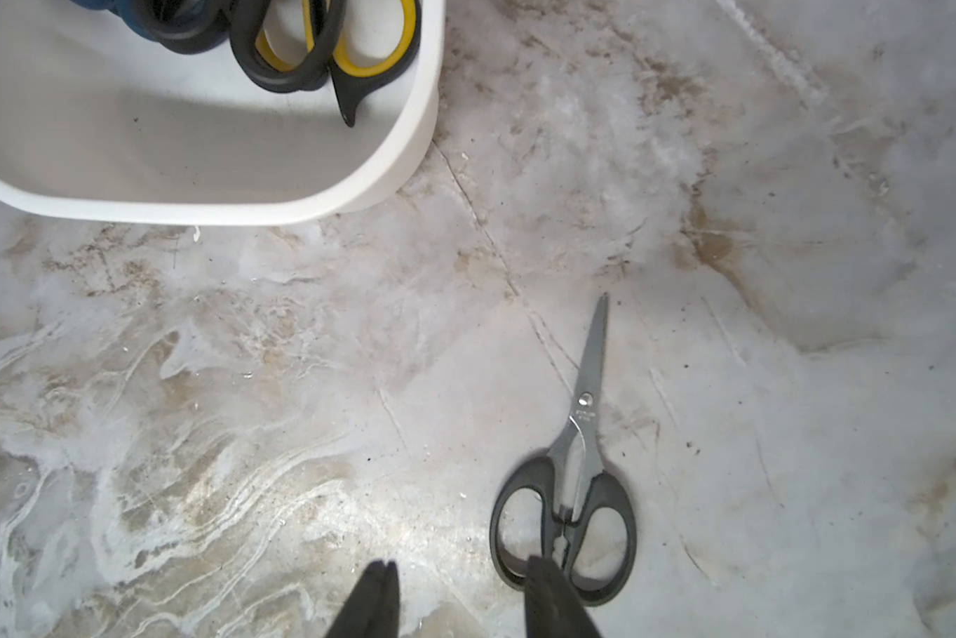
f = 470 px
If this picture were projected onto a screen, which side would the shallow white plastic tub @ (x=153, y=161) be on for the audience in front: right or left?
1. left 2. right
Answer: 1
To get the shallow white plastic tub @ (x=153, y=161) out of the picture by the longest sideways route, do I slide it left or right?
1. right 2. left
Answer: 1
